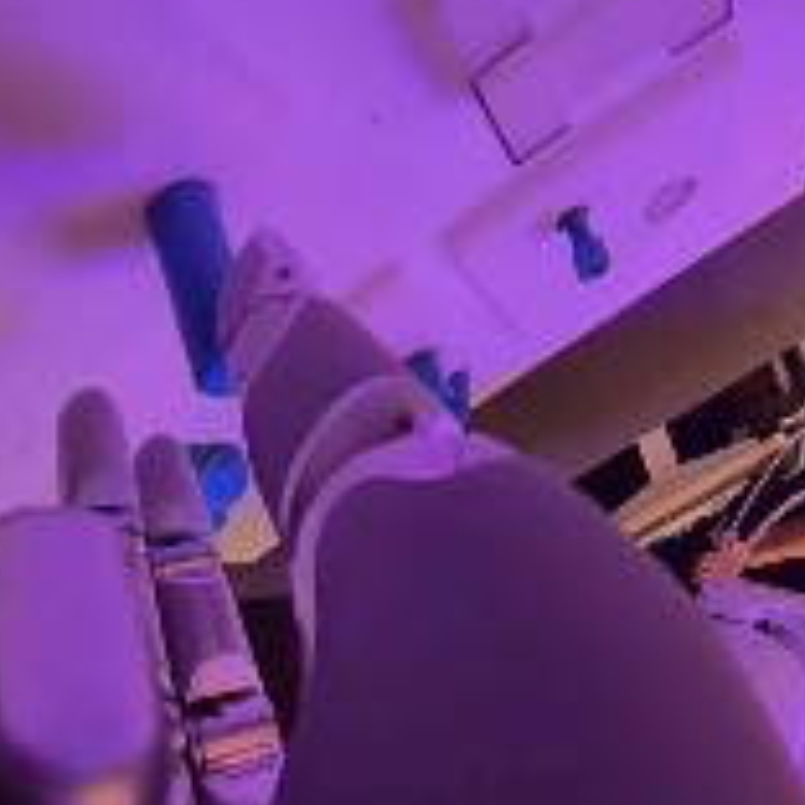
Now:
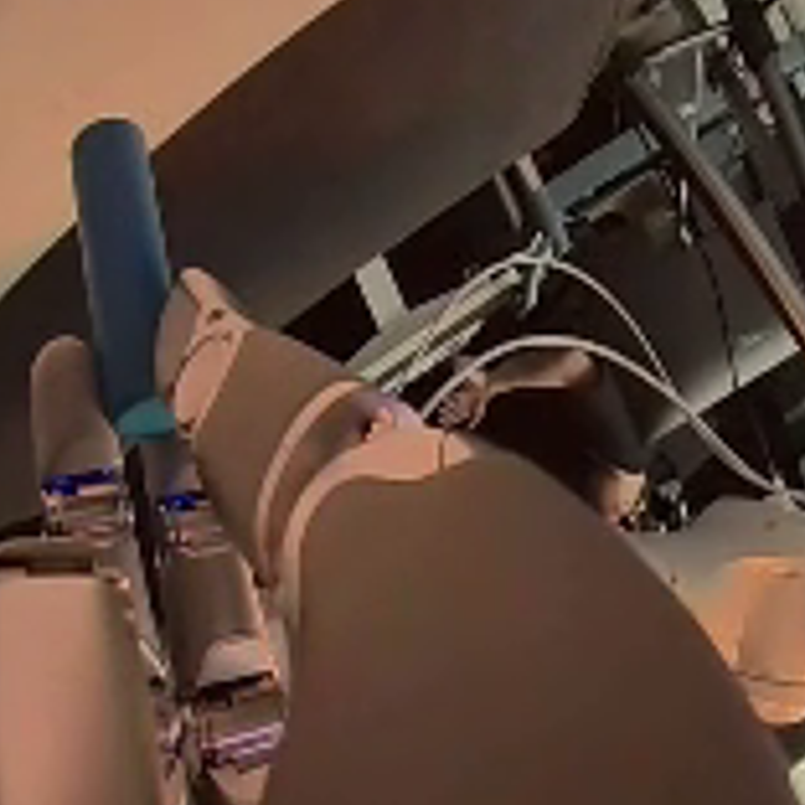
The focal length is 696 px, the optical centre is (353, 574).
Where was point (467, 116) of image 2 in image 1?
[787, 305]
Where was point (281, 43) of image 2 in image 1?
[706, 249]
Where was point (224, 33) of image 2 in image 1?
[685, 243]
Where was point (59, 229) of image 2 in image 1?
[549, 354]
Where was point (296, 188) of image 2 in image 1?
[673, 347]
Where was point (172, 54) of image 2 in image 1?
[659, 253]
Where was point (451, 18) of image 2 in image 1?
[800, 232]
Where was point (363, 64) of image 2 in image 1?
[742, 263]
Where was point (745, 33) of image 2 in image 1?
out of view
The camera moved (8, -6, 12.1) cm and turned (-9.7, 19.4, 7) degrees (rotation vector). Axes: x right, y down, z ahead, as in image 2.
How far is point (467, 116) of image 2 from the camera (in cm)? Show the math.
Same point in image 1: (787, 305)
Lens distortion: too large to triangulate
Depth by eye ≈ 41.5 cm
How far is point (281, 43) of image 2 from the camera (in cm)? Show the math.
Same point in image 1: (706, 249)
Lens distortion: too large to triangulate
Depth by eye ≈ 22.6 cm
